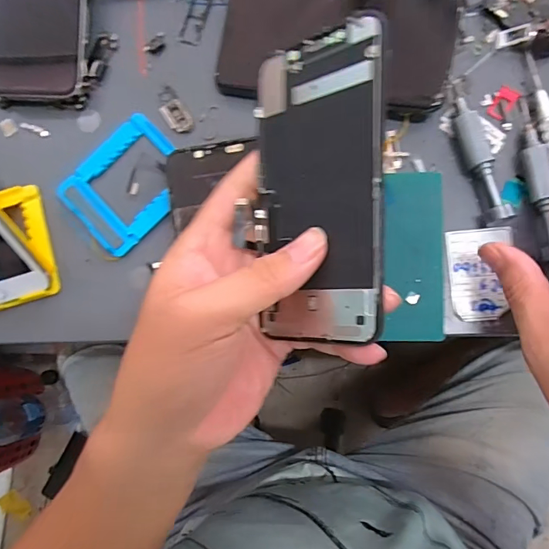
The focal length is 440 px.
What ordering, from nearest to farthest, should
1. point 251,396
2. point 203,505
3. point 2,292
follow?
1. point 251,396
2. point 2,292
3. point 203,505

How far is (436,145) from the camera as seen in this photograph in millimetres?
306

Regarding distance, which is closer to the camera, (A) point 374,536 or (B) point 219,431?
(B) point 219,431

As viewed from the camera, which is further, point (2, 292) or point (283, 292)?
point (2, 292)

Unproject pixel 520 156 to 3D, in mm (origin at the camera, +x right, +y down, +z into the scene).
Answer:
(160, -74, 293)

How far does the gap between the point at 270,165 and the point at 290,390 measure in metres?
0.797

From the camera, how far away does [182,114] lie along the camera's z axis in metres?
0.324

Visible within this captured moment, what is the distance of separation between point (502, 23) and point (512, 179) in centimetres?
10.5

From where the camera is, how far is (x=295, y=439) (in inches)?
38.43

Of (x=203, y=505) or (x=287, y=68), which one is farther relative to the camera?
(x=203, y=505)

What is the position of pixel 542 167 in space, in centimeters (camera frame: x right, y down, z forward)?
(16.9, -6.5, 28.4)

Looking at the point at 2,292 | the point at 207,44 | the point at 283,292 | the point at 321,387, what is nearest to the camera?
the point at 283,292

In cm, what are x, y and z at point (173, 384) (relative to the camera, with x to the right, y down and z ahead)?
(-4.5, 5.1, 19.2)

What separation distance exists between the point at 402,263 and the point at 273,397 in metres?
0.771

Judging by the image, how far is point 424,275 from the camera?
0.274 m

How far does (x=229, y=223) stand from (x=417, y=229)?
0.408 feet

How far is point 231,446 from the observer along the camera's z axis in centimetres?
54.3

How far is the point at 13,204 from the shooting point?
317 mm

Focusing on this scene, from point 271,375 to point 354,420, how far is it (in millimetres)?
777

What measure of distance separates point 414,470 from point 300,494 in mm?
151

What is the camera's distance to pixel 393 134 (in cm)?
30.8

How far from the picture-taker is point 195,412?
0.667 feet

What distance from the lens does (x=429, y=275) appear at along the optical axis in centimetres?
27.3
